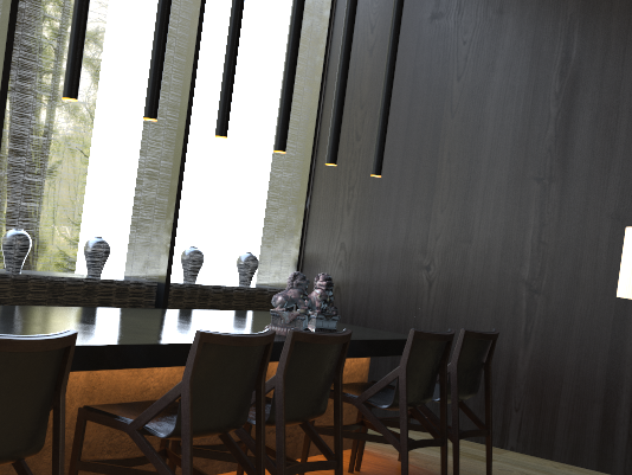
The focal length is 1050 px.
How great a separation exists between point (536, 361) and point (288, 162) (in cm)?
230

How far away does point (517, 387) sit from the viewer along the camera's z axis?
681 cm

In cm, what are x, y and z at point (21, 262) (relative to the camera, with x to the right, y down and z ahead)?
(-158, 13, 550)

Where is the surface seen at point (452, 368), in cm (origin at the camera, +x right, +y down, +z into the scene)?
(68, 66, 532)

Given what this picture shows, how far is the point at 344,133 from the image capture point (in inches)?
299

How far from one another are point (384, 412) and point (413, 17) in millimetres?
2734

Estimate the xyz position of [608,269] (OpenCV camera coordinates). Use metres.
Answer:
(1.77, 0.20, 6.58)

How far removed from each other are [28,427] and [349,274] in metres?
4.75

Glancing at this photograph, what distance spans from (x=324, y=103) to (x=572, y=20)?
5.94ft

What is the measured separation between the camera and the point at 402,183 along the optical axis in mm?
7322

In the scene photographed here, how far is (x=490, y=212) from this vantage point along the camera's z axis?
22.9 feet

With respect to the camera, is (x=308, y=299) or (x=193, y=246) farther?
(x=193, y=246)

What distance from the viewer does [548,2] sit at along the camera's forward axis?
6.90 metres

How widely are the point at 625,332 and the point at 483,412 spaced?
1.04m

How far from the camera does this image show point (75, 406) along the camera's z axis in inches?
160

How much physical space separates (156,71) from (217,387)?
1448 millimetres

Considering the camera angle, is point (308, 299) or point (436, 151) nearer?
point (308, 299)

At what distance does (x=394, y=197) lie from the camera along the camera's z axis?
7350mm

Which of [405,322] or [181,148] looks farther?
[405,322]

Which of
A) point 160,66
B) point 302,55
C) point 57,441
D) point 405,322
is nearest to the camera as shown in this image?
point 57,441

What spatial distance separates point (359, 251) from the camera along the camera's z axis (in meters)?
7.46

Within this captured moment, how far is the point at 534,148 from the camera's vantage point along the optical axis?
687 cm

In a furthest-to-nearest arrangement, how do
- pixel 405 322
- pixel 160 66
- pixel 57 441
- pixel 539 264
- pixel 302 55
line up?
pixel 302 55, pixel 405 322, pixel 539 264, pixel 160 66, pixel 57 441
